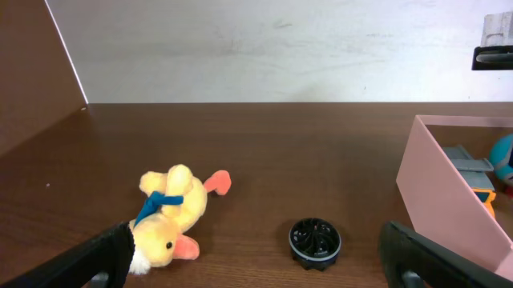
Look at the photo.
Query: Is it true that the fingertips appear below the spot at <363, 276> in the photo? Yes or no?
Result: no
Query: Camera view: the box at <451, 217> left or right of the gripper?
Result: right
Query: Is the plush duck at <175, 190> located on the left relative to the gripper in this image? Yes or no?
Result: yes
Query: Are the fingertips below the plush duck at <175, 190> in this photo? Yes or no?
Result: yes
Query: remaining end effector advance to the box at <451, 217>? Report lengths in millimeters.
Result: about 100 millimeters
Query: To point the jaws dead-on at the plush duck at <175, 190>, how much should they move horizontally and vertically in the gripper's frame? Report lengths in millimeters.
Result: left by 86 millimeters and down by 90 millimeters
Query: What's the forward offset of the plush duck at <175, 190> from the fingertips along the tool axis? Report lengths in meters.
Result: about 0.151 meters
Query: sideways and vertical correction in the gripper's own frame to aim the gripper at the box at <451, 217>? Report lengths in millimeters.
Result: right by 166 millimeters and down by 81 millimeters
